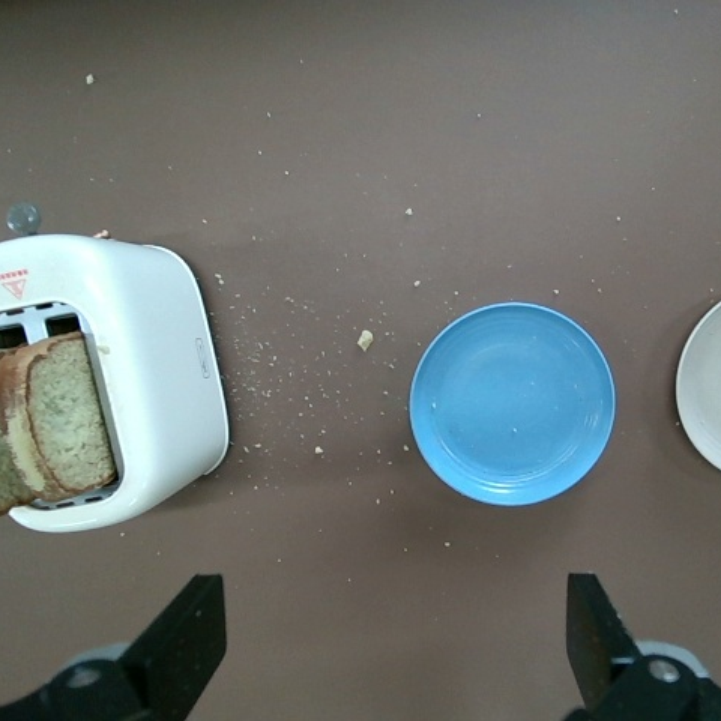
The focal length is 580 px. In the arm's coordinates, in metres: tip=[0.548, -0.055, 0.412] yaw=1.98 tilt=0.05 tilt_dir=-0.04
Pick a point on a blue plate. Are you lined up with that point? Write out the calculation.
Blue plate: at (511, 397)
Where the gripper would land: (433, 376)
Offset right in the image ~ 0.076 m
Offset up in the image ~ -0.023 m
Image right, in the arm's axes = (cos(yaw), sin(yaw)) = (cos(1.98), sin(1.98)) = (-0.398, 0.917)
Image up, in the arm's axes = (-sin(yaw), cos(yaw)) = (-0.917, -0.398)
Move = offset right * image right + offset up * image up = 0.076 * (-0.398, 0.917) + (-0.023) * (-0.917, -0.398) = (-0.009, 0.079) m
Target = tip + move = (0.548, -0.055) + (-0.009, 0.079) = (0.539, 0.024) m
Length of the move = sqrt((-0.009)**2 + 0.079**2) = 0.080 m
Lined up (within 0.02 m)? 0.080 >= 0.02, so no
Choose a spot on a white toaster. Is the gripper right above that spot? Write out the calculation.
White toaster: at (30, 289)
Where the gripper would land: (433, 376)
Offset right in the image ~ -0.284 m
Offset up in the image ~ 0.088 m
Image right, in the arm's axes = (cos(yaw), sin(yaw)) = (cos(1.98), sin(1.98)) = (-0.398, 0.917)
Image up, in the arm's axes = (-sin(yaw), cos(yaw)) = (-0.917, -0.398)
Move = offset right * image right + offset up * image up = -0.284 * (-0.398, 0.917) + 0.088 * (-0.917, -0.398) = (0.032, -0.295) m
Target = tip + move = (0.548, -0.055) + (0.032, -0.295) = (0.580, -0.350) m
Length of the move = sqrt(0.032**2 + (-0.295)**2) = 0.297 m
Lined up (within 0.02 m)? 0.297 >= 0.02, so no
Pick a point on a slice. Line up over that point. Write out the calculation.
Slice: at (47, 398)
Where the gripper would land: (433, 376)
Offset right in the image ~ -0.245 m
Offset up in the image ~ 0.017 m (as if seen from straight overhead; perspective puts the point's pixel below the landing spot)
Image right, in the arm's axes = (cos(yaw), sin(yaw)) = (cos(1.98), sin(1.98)) = (-0.398, 0.917)
Image up, in the arm's axes = (-sin(yaw), cos(yaw)) = (-0.917, -0.398)
Move = offset right * image right + offset up * image up = -0.245 * (-0.398, 0.917) + 0.017 * (-0.917, -0.398) = (0.082, -0.231) m
Target = tip + move = (0.548, -0.055) + (0.082, -0.231) = (0.630, -0.286) m
Length of the move = sqrt(0.082**2 + (-0.231)**2) = 0.245 m
Lined up to begin with (within 0.02 m)? 0.245 >= 0.02, so no
